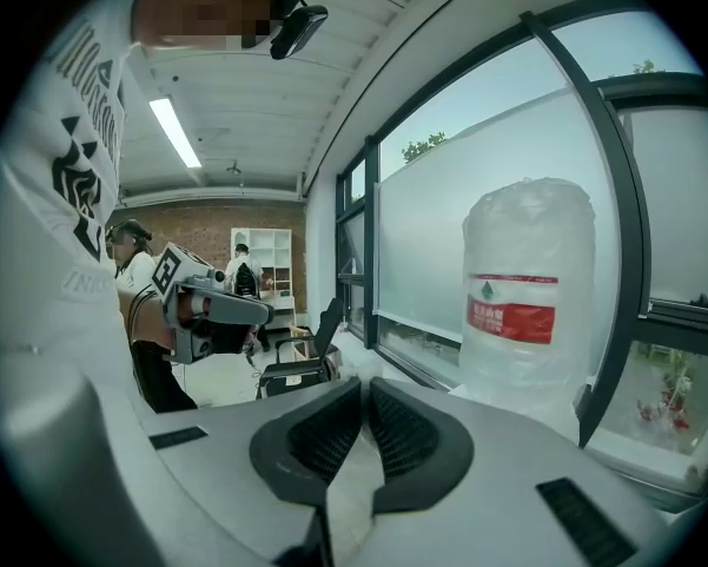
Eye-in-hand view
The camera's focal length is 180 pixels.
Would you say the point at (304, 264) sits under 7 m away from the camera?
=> yes
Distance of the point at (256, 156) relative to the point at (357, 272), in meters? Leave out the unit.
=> 2.22
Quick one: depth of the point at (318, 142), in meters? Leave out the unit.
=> 1.93
